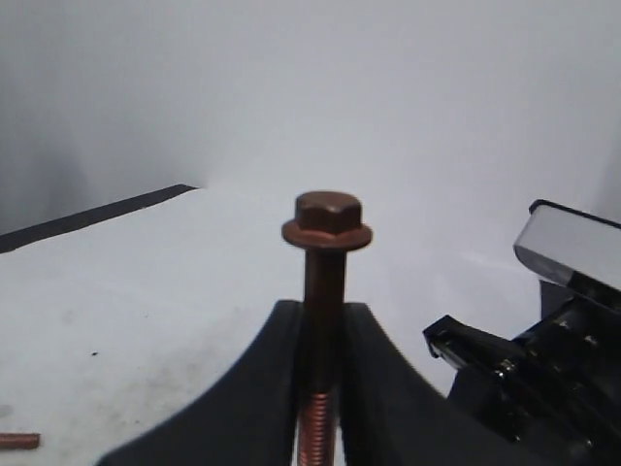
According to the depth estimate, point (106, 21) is 33.7 in from the camera.
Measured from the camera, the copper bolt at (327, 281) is 4.0 in away.
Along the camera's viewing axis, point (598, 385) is 7.5 in out.
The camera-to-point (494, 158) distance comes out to 27.0 in.
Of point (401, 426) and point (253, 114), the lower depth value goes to point (401, 426).
